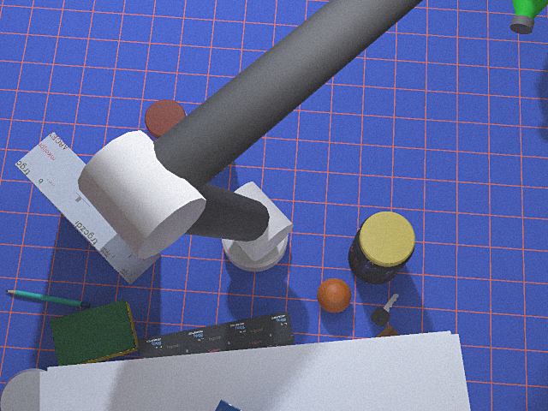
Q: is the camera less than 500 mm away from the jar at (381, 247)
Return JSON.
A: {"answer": false}
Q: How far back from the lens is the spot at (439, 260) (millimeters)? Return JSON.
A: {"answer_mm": 1087}
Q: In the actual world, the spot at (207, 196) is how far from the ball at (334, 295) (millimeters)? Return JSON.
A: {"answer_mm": 372}
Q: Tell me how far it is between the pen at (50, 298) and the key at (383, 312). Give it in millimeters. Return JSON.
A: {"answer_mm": 469}
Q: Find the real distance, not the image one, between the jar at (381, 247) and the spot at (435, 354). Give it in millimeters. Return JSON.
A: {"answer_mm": 267}
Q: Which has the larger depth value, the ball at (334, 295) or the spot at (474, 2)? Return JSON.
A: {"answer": "spot at (474, 2)"}
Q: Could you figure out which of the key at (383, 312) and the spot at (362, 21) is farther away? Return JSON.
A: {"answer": "key at (383, 312)"}
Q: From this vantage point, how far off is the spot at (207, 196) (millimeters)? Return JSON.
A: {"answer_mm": 707}
